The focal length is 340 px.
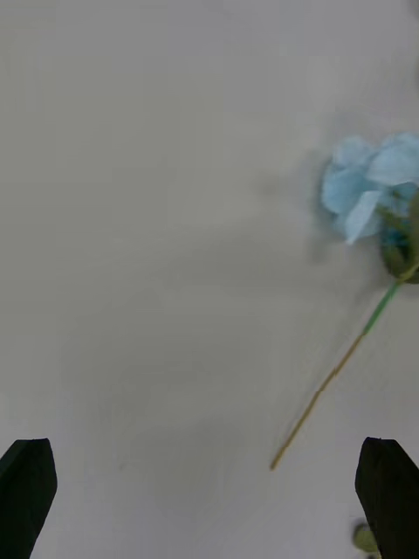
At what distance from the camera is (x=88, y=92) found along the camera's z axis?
19.0 centimetres

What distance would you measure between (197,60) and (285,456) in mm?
306

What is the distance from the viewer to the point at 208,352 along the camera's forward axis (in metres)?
0.244

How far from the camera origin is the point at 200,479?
25.6 centimetres

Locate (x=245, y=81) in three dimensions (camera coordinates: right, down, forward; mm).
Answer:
(25, -132, 227)

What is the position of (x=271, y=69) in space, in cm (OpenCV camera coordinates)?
(4.4, -14.5, 23.3)

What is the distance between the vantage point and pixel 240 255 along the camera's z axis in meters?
0.244

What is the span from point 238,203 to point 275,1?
13.6 centimetres

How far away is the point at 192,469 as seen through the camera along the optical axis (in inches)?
9.93

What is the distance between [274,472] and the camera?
286mm

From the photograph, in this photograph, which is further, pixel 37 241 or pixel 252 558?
pixel 252 558

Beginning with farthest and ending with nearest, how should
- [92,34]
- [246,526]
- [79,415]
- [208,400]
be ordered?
[246,526] > [208,400] > [79,415] > [92,34]

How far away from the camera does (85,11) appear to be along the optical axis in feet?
0.602

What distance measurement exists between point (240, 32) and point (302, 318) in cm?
20.7

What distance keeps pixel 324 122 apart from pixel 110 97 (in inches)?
6.20

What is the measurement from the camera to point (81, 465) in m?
0.218

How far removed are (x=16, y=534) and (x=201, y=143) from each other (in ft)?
0.683

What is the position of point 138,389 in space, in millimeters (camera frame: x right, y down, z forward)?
(-46, 72, 226)

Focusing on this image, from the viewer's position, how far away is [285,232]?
0.841ft

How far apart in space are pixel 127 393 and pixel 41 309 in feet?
0.252

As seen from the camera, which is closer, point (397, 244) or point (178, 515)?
point (178, 515)

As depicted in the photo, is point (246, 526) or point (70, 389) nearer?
point (70, 389)

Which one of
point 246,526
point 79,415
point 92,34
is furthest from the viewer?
point 246,526
